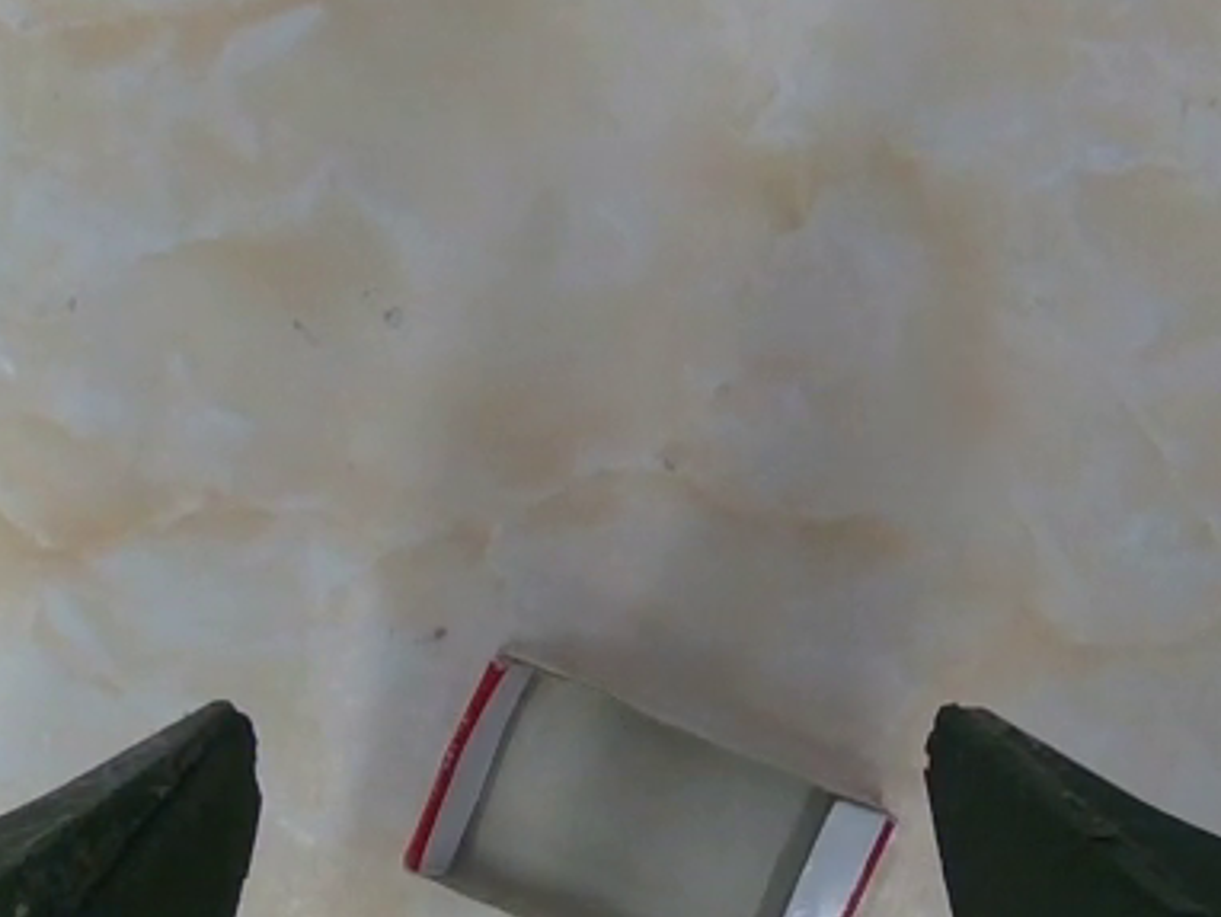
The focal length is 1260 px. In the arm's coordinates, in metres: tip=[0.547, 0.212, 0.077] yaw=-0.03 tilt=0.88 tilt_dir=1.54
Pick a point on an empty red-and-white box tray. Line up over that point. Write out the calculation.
Empty red-and-white box tray: pixel (647, 835)
Going straight down, the gripper lands at: (602, 682)
Offset right in the picture ≈ 0.007 m
Offset up in the picture ≈ -0.025 m
Picture right, in the arm's axes = (cos(yaw), sin(yaw)) = (cos(-0.03), sin(-0.03)) = (1.000, -0.030)
Picture up, in the arm's axes = (-sin(yaw), cos(yaw)) = (0.030, 1.000)
Move = offset right * picture right + offset up * picture up = 0.007 * (1.000, -0.030) + (-0.025) * (0.030, 1.000) = (0.006, -0.025) m
Goal = tip + move = (0.547, 0.212) + (0.006, -0.025) = (0.553, 0.187) m
Length of the move = sqrt(0.006^2 + (-0.025)^2) = 0.026 m
Lined up before moving (within 0.02 m)? 0.026 >= 0.02, so no
